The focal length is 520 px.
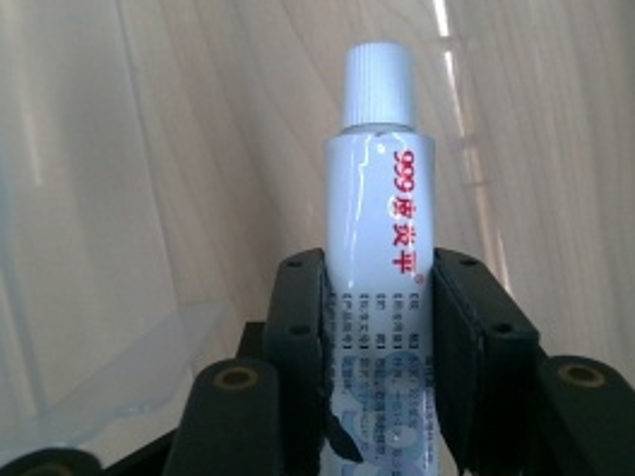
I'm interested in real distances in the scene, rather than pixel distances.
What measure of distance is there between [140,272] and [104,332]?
0.071 ft

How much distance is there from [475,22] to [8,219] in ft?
0.501

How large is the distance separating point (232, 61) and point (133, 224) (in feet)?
0.188

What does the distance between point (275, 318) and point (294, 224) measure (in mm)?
86

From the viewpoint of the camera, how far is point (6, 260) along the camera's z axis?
157 millimetres

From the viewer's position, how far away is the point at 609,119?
0.544ft

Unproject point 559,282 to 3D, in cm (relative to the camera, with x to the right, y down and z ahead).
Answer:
(7.9, 1.5, 16.8)

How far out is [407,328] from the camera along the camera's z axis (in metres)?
0.089

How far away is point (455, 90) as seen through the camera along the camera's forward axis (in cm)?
16.3

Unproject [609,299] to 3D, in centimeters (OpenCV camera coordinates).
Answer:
(9.7, 2.0, 16.9)

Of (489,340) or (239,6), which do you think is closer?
(489,340)

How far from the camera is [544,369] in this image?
69 millimetres

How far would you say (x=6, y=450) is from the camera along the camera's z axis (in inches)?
6.30

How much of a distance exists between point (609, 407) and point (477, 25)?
0.133m

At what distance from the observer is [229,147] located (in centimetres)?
16.0

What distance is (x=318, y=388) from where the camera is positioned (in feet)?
0.241

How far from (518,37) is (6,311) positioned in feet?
0.582

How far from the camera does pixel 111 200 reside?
15.8 cm

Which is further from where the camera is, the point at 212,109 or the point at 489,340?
the point at 212,109

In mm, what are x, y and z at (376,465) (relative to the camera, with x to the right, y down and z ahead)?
(9, 36, 82)
